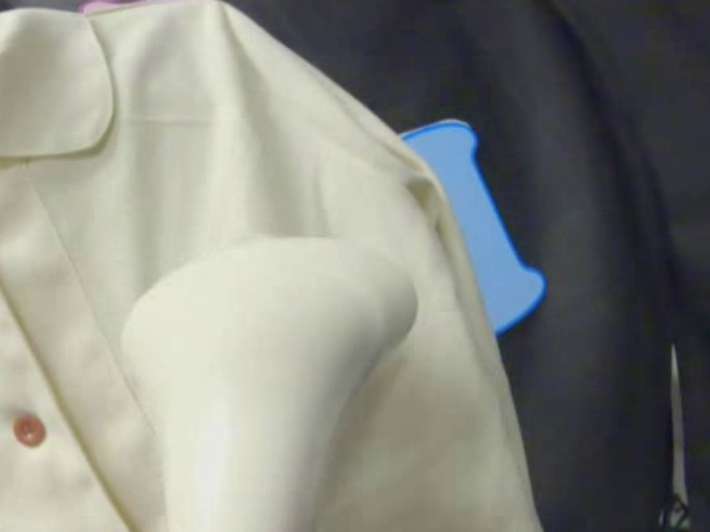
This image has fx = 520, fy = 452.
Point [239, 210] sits 22.9 cm from the camera.
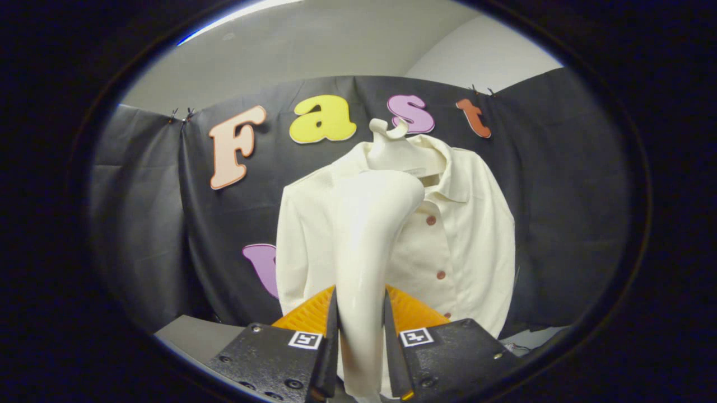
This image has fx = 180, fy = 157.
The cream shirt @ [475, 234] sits 24.8 cm from the camera.
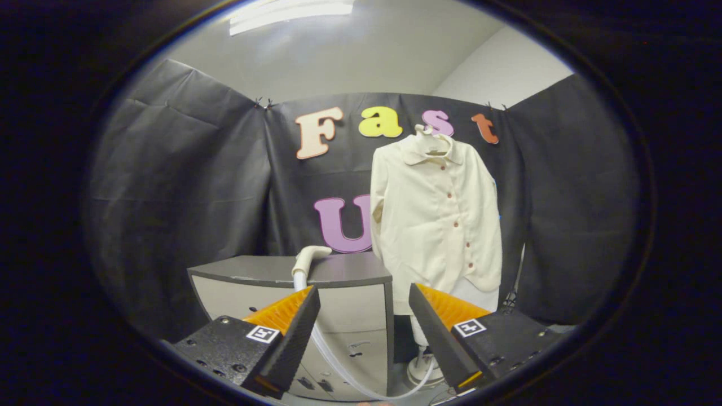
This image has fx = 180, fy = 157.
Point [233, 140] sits 65.5 cm from the camera.
